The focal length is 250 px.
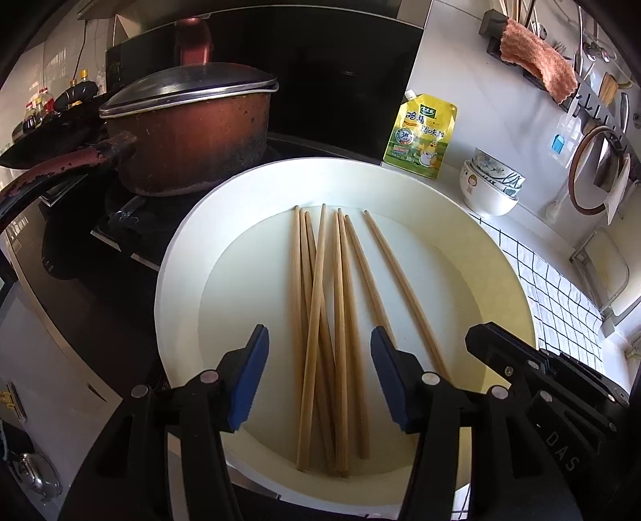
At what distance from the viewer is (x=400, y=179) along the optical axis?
24.9cm

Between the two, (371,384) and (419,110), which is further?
(419,110)

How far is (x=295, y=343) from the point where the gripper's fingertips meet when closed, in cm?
4.3

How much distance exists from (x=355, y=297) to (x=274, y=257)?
0.08 metres

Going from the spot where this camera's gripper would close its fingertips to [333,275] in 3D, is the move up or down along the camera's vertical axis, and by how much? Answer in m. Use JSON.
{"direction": "up", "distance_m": 0.029}

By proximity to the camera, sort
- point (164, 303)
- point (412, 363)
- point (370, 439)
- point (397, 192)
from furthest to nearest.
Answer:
1. point (397, 192)
2. point (370, 439)
3. point (164, 303)
4. point (412, 363)

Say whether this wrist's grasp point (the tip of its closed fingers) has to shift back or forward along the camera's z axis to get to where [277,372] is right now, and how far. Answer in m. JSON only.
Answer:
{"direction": "forward", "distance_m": 0.021}

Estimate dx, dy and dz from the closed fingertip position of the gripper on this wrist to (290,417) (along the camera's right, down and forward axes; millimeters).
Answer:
(-19, 59, 3)

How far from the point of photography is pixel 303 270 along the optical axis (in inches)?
8.12

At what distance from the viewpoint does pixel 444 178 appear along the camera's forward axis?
0.47 metres

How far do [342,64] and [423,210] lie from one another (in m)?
0.30

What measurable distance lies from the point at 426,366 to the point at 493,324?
0.07m

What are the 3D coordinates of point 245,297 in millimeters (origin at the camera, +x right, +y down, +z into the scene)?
(-58, 22, 183)

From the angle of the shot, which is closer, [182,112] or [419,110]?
[182,112]

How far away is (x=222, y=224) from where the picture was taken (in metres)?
0.19

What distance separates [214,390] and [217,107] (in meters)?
0.19

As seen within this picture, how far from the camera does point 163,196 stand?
184 mm

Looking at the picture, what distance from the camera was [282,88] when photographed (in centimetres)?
37.3

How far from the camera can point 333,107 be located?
38.2 cm

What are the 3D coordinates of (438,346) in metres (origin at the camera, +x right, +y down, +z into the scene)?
(0.098, 0.064, 0.179)

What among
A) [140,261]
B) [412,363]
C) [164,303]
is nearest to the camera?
[412,363]

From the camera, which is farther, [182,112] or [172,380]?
[182,112]

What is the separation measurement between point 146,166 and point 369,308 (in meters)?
0.23

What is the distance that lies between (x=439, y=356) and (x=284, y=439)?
134mm

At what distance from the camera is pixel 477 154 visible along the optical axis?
349 mm

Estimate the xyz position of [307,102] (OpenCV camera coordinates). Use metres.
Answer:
(-0.025, -0.314, 0.386)

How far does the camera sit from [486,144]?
39.1 cm
